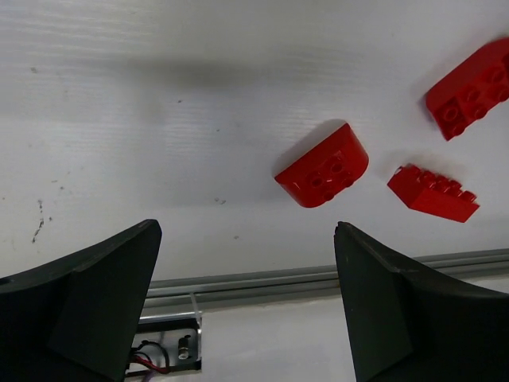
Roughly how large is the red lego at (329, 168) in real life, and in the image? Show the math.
True span ≈ 5.9 cm
Edge pixels: (292, 197), (360, 145)
Span in the image = sqrt((360 - 292)^2 + (197 - 145)^2) = 86 px
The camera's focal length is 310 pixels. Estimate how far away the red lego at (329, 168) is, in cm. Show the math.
Distance from the camera = focal length * true span / span in the image = 310 * 5.9 / 86 = 21.3 cm
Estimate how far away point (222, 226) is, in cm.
24.3
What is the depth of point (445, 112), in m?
0.195
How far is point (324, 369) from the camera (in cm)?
43.1
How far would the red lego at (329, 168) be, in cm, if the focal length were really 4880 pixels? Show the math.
Distance from the camera = focal length * true span / span in the image = 4880 * 5.9 / 86 = 334.8 cm
